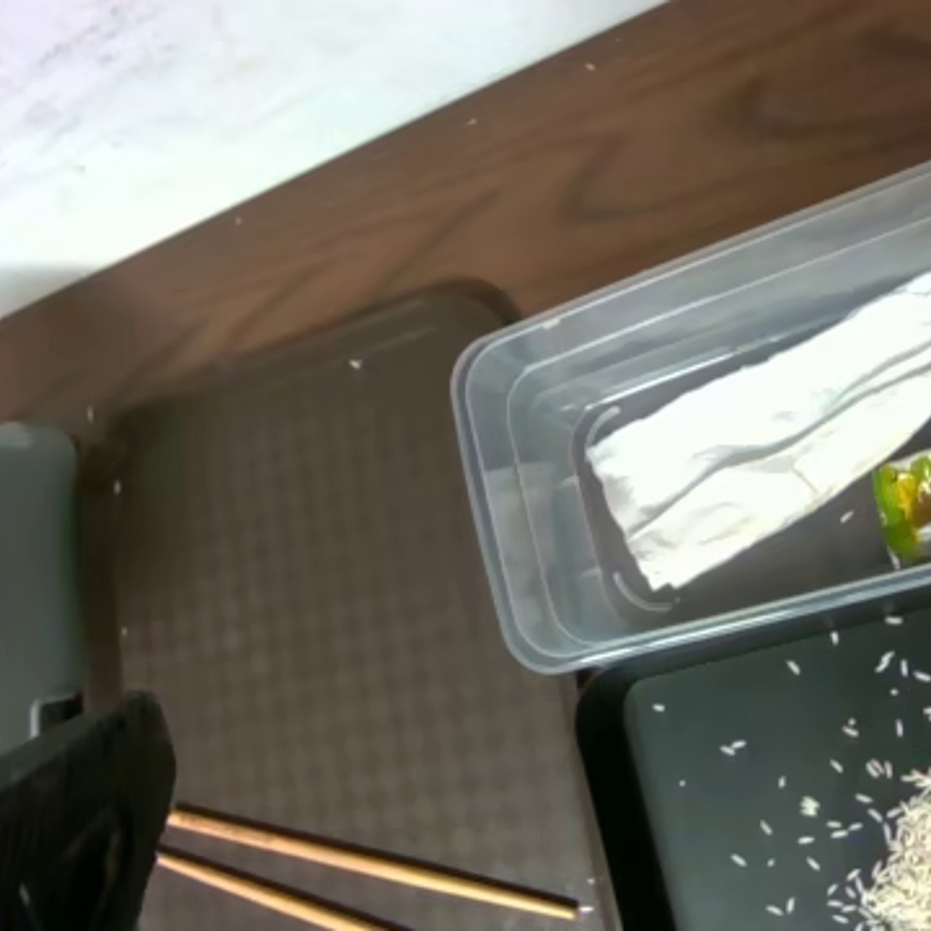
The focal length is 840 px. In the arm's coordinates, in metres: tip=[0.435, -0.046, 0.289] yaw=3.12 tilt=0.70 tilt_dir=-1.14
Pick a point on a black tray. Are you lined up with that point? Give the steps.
Black tray: at (689, 797)
Going straight down, the gripper lands at: (809, 662)
Offset right in the picture ≈ -0.055 m
Offset up in the picture ≈ -0.060 m
Picture right, in the arm's axes = (cos(yaw), sin(yaw)) = (cos(3.12), sin(3.12)) = (-1.000, 0.022)
Picture up, in the arm's axes = (-sin(yaw), cos(yaw)) = (-0.022, -1.000)
Move = offset right × picture right + offset up × picture up = -0.055 × (-1.000, 0.022) + (-0.060) × (-0.022, -1.000) = (0.056, 0.059) m
Goal = tip + move = (0.435, -0.046) + (0.056, 0.059) = (0.491, 0.013) m
Distance to move = √(0.056² + 0.059²) = 0.081 m
Lined up (within 0.02 m)? 0.081 ≥ 0.02, so no
